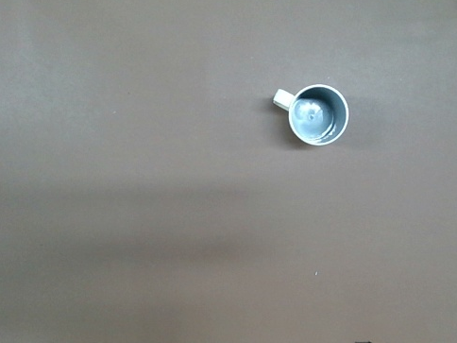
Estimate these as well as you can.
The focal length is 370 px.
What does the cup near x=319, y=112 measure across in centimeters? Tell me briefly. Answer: Just about 9 cm.
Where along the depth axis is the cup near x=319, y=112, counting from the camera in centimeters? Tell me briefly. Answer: I'd estimate 58 cm.
